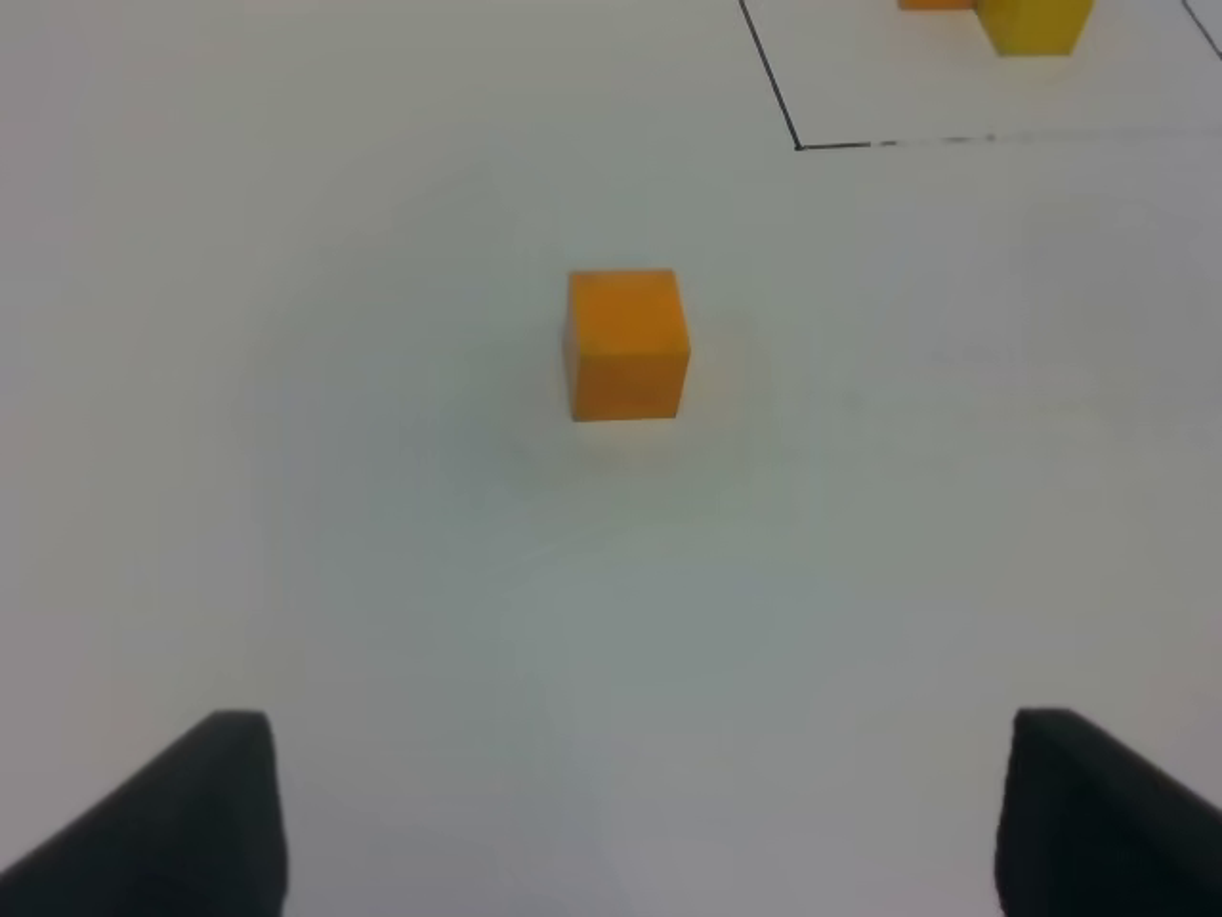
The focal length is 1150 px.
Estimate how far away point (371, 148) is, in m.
0.49
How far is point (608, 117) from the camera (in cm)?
51.5
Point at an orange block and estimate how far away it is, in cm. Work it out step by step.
Pixel: (625, 335)
Endpoints: (627, 272), (627, 419)
Size in pixels = 419 − 272 = 147 px
Real size ≈ 5.2 cm
Distance = focal length × real size / size in pixels = 1150 × 5.2 / 147 = 40.7 cm
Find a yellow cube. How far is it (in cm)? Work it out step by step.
Pixel: (1012, 33)
Endpoints: (984, 27), (1081, 27)
Size in pixels = 1081 − 984 = 97 px
Real size ≈ 4.5 cm
Distance = focal length × real size / size in pixels = 1150 × 4.5 / 97 = 53.4 cm
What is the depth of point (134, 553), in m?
0.37
